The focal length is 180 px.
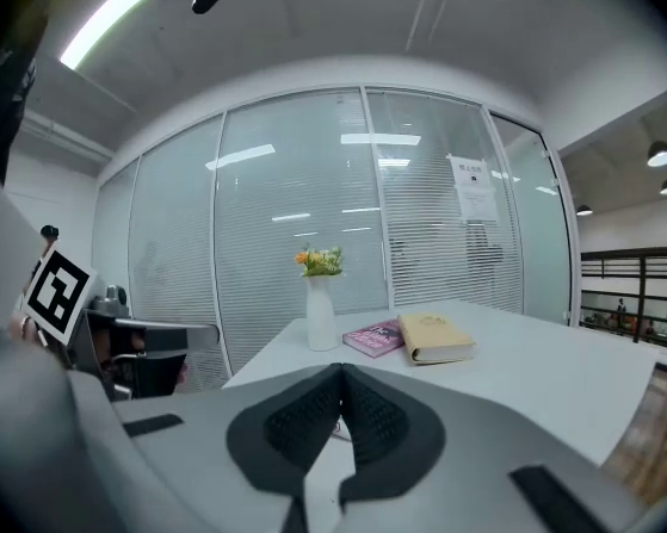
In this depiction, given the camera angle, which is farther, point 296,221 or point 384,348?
point 296,221

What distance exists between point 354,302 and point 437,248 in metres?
0.603

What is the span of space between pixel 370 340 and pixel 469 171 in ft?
4.389

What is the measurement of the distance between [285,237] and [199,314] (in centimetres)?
81.6

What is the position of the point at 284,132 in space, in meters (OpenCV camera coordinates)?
(-0.349, -0.940, 1.099)

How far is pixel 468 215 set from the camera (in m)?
1.002

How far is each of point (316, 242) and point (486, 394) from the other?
0.984 meters

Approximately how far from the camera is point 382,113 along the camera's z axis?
1.071m

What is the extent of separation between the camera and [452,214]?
1011 mm

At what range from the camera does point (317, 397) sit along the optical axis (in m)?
0.075

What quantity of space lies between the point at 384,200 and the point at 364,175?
8.06 inches

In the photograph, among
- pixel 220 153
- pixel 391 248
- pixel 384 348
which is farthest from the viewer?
pixel 220 153

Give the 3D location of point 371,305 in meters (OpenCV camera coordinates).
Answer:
(0.221, 0.228, 1.014)

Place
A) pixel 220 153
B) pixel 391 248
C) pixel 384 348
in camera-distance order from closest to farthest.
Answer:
pixel 384 348
pixel 391 248
pixel 220 153

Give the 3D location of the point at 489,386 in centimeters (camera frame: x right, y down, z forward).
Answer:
(28.7, 22.0, 22.4)

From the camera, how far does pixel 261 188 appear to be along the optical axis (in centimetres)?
108.6

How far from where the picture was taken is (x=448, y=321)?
468 mm

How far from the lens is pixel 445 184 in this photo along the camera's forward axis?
3.352 ft

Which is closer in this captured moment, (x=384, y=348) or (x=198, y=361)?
(x=384, y=348)

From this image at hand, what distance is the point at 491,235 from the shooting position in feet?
3.261

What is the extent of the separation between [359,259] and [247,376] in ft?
2.644

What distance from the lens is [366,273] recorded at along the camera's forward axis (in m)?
1.025

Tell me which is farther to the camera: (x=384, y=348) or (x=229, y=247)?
(x=229, y=247)
